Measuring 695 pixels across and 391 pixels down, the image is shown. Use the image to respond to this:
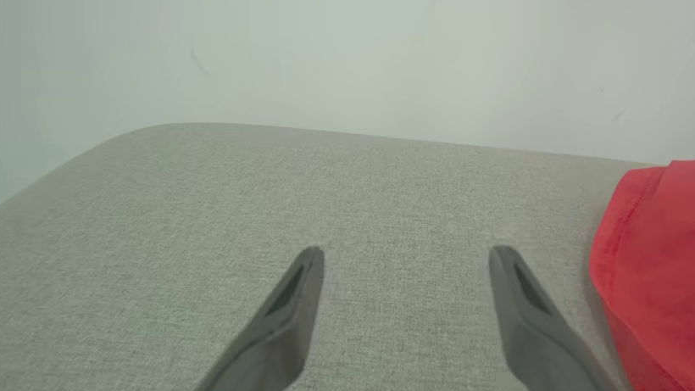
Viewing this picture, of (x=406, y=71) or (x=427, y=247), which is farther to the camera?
(x=406, y=71)

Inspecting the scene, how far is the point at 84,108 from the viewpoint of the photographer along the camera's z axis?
683 mm

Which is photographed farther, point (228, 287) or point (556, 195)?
point (556, 195)

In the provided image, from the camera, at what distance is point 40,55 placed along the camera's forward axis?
2.160 ft

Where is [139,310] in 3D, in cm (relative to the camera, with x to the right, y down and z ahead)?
(-10.9, 6.1, 22.5)

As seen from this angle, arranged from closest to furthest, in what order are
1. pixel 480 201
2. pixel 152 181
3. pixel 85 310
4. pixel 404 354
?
pixel 404 354
pixel 85 310
pixel 480 201
pixel 152 181

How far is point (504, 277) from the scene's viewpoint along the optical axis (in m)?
0.095

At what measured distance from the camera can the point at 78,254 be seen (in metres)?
0.271

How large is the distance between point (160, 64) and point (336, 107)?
0.822ft

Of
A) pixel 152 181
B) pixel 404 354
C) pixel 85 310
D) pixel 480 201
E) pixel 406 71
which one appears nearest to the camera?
pixel 404 354

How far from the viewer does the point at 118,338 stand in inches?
8.27

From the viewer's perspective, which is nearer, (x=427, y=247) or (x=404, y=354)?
(x=404, y=354)

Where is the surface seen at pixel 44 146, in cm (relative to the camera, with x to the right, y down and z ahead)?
(-48.3, -7.6, 72.6)

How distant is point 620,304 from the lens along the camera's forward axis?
0.206 metres

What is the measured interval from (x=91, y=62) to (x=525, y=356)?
0.727 meters

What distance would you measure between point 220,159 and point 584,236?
0.303 m

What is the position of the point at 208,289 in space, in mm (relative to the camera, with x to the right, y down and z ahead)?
(-77, 53, 235)

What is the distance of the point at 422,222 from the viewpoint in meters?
0.279

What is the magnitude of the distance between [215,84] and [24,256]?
403mm

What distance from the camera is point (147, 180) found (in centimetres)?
35.6

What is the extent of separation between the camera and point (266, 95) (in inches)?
24.48

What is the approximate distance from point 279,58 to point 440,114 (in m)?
0.231

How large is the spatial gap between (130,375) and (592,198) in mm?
328
